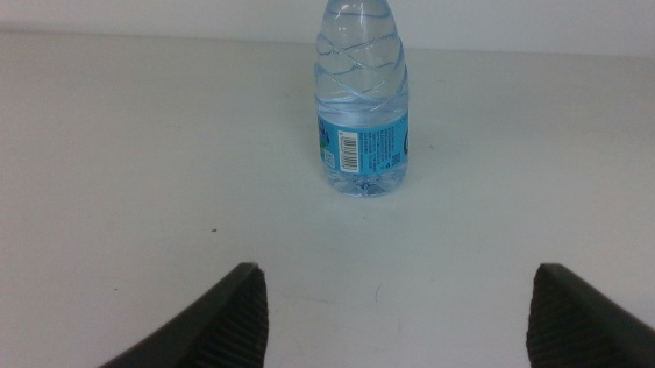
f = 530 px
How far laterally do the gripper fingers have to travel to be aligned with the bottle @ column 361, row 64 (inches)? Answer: left: 0.6
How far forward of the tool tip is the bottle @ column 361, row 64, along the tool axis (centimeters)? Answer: 23.2
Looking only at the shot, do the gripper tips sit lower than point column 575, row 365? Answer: no
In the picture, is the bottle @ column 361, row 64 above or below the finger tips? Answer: above
